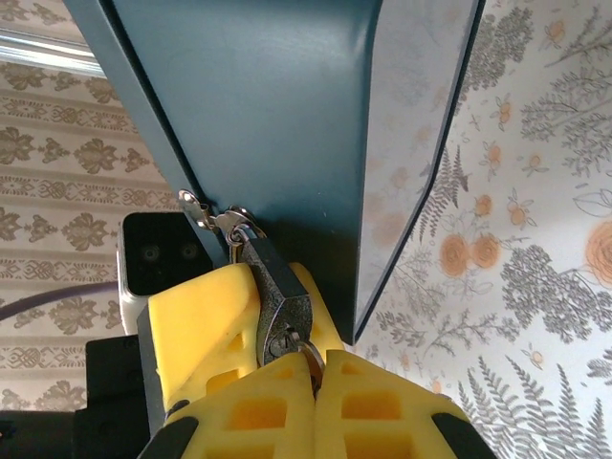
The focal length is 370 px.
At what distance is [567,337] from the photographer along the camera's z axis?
239 mm

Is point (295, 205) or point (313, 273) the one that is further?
point (313, 273)

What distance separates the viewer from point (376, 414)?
73 mm

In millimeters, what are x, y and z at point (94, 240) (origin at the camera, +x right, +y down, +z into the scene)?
(-381, 20, 657)

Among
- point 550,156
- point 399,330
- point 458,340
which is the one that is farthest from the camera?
point 399,330

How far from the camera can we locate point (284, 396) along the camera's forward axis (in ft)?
0.230

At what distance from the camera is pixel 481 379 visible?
0.306 meters

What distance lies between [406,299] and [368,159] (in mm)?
365

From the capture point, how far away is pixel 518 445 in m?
0.267

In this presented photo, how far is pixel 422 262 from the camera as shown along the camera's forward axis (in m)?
0.402

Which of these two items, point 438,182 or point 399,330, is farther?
point 399,330

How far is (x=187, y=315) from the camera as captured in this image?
102mm

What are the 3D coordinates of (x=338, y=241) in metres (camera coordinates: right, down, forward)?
(0.009, 0.004, 0.110)

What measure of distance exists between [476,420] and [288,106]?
0.327 meters

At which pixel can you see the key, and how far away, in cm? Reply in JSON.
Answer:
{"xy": [308, 353], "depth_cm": 8.9}

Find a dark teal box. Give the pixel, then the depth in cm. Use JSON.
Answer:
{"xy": [288, 106], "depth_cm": 7.9}

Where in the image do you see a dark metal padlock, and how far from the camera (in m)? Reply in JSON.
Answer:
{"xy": [275, 292], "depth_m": 0.092}

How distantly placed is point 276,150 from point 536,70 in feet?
0.907

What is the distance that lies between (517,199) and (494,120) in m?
0.075

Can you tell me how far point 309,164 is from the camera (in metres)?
0.090
